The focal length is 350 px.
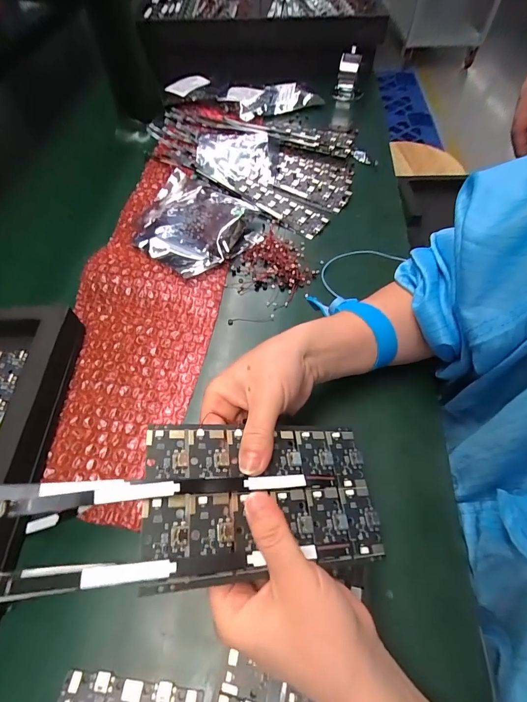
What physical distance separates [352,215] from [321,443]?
297 millimetres

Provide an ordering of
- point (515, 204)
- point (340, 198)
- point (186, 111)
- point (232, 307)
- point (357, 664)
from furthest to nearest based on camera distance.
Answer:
point (186, 111) → point (340, 198) → point (232, 307) → point (515, 204) → point (357, 664)

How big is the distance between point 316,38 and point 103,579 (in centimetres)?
76.5

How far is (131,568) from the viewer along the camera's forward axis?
5.92 inches

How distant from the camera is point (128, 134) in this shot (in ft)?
1.683

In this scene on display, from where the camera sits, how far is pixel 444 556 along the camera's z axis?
27.0 centimetres

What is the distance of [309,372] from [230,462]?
7.8 cm

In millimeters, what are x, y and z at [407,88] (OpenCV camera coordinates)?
(906, -1650, 2195)

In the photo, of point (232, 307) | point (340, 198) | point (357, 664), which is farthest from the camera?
point (340, 198)

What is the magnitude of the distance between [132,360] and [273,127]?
0.414m

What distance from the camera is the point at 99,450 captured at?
26.5cm

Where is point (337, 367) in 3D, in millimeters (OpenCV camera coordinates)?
(54, 12, 253)

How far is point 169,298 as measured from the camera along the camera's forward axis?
339mm

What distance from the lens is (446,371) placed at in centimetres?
27.3

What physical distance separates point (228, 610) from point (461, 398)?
0.214 meters

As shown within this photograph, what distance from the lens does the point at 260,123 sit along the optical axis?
1.683 feet

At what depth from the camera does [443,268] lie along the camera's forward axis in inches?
10.50

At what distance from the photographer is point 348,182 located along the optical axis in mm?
440

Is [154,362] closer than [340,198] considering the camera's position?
Yes

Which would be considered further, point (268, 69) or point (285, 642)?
point (268, 69)

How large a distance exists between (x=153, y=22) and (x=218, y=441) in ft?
2.411

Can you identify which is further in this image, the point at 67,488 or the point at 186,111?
the point at 186,111

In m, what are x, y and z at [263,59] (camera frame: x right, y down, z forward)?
(0.000, -0.543, 0.650)
